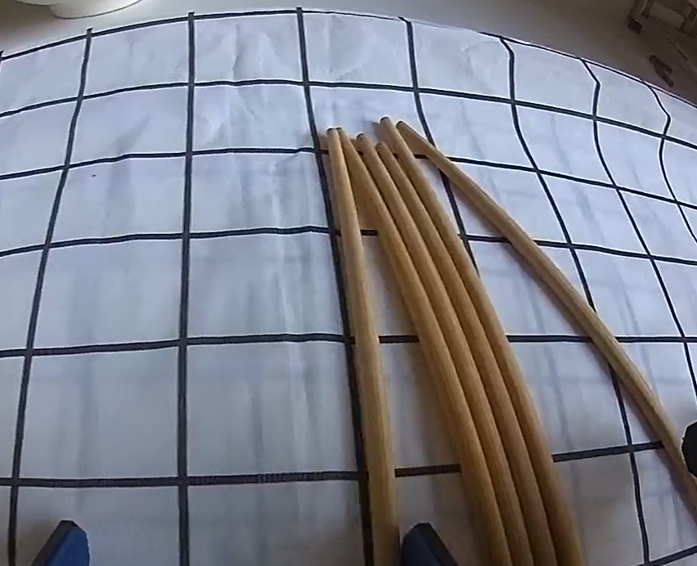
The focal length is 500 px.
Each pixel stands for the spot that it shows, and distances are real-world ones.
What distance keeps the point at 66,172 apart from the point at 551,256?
0.18 metres

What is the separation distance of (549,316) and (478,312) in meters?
0.03

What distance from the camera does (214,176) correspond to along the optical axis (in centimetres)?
17.1

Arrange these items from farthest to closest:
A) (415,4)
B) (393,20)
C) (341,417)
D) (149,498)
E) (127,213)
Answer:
(415,4)
(393,20)
(127,213)
(341,417)
(149,498)

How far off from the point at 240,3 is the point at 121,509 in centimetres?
27.4

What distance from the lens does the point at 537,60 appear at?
0.21 metres

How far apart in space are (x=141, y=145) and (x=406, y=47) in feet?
0.40

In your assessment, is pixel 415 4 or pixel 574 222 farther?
pixel 415 4

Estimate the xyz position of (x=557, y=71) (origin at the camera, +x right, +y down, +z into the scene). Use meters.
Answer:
(0.105, -0.107, 0.217)

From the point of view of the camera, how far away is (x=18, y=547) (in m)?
0.09

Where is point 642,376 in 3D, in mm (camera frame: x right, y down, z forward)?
(109, 27, 160)

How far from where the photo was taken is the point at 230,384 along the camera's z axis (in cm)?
13.0

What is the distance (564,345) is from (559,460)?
0.04m

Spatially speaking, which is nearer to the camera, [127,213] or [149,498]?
[149,498]

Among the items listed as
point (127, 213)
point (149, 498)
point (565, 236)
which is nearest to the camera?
point (149, 498)

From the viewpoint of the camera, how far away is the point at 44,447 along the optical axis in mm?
110

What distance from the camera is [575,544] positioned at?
117mm

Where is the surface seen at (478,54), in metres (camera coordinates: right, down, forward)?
(0.063, -0.107, 0.211)

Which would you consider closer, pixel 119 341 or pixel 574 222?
pixel 119 341

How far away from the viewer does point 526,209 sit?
7.48 inches

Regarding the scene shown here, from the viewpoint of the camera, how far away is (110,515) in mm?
104

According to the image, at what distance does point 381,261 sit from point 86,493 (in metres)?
0.11

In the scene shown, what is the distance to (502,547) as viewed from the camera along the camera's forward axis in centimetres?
11.4
